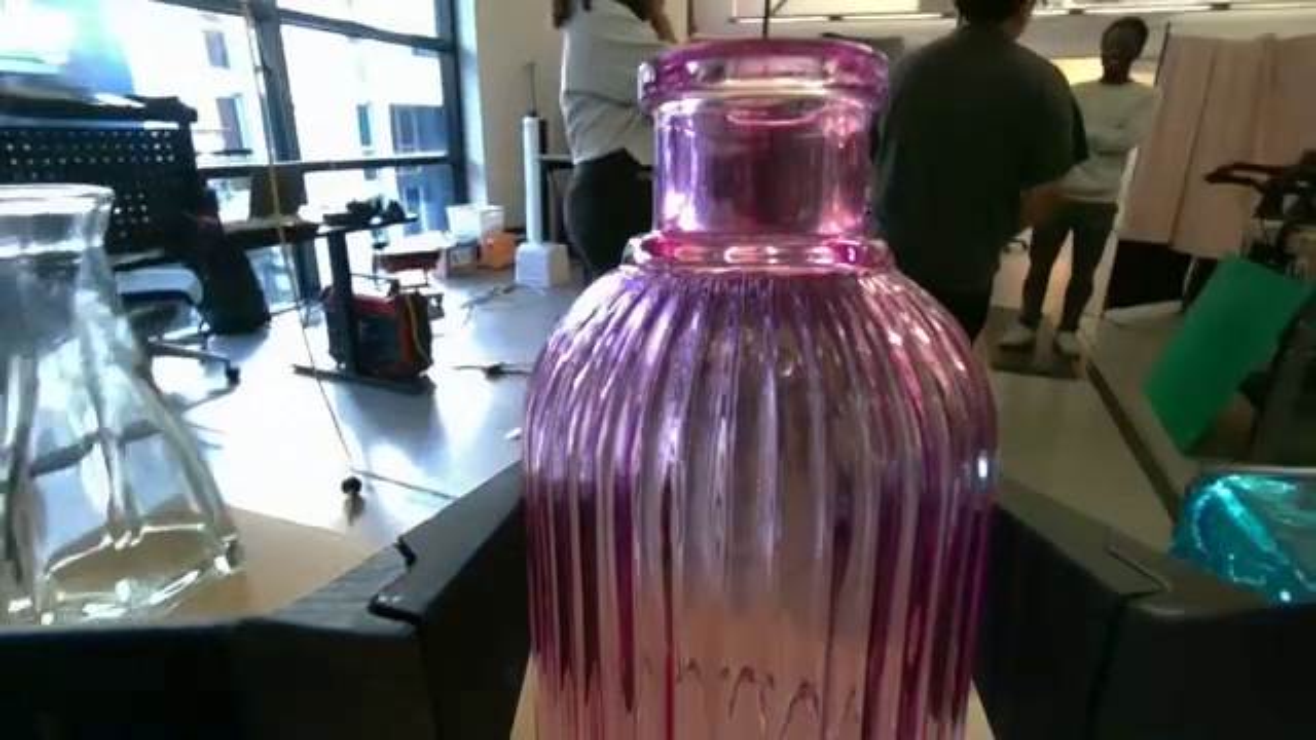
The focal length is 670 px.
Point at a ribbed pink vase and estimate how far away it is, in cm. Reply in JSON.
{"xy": [761, 438], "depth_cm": 6.4}
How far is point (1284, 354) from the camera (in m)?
2.52
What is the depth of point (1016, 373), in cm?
345.1
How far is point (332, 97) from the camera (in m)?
4.12
